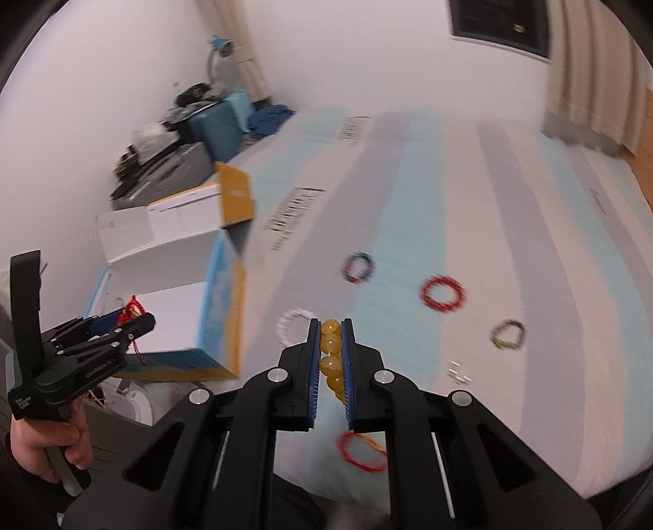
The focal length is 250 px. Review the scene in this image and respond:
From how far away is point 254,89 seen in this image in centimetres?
101.3

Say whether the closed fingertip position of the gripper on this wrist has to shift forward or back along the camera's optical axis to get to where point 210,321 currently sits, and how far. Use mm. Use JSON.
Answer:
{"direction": "forward", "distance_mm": 178}

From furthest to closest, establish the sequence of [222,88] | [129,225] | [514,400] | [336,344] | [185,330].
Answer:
[222,88] > [129,225] > [185,330] > [514,400] > [336,344]

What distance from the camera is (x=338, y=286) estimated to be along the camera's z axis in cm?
43.8

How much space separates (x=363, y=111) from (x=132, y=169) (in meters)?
1.060

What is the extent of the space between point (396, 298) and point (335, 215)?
267 millimetres

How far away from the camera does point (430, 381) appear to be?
0.999 ft

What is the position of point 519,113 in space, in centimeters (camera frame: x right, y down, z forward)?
(87.8, -71.9, 77.6)

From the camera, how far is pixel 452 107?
0.908m

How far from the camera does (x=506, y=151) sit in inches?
27.95

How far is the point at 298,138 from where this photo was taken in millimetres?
980

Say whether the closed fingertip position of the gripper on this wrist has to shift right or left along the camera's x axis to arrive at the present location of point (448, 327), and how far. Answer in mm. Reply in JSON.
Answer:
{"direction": "right", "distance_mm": 177}

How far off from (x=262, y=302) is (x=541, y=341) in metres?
0.495

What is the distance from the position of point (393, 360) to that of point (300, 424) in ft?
1.002

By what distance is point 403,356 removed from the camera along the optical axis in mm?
338

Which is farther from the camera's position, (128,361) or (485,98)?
(485,98)

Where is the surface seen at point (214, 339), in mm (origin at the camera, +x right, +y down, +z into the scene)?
(-163, 101, 307)

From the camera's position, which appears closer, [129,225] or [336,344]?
[336,344]

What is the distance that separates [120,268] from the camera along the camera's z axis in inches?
16.66

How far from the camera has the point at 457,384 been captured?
29.3 centimetres

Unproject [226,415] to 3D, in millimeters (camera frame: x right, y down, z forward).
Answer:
(-32, 44, 60)

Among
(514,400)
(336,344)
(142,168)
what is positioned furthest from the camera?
(142,168)

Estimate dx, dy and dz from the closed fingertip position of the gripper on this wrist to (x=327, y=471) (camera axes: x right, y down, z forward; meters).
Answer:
(-0.009, 0.229, 0.116)

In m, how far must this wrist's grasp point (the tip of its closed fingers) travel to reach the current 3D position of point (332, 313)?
0.277

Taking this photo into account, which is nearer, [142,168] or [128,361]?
[128,361]

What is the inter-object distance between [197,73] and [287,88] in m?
0.542

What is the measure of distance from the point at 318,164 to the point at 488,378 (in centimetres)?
77.2
